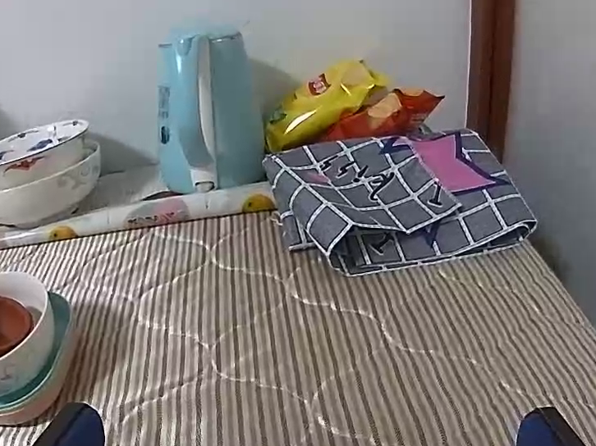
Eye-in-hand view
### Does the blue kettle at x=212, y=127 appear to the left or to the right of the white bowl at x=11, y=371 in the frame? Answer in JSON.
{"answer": "right"}

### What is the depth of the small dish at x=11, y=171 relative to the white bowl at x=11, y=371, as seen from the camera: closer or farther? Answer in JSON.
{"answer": "farther"}

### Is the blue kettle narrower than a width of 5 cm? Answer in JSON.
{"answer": false}

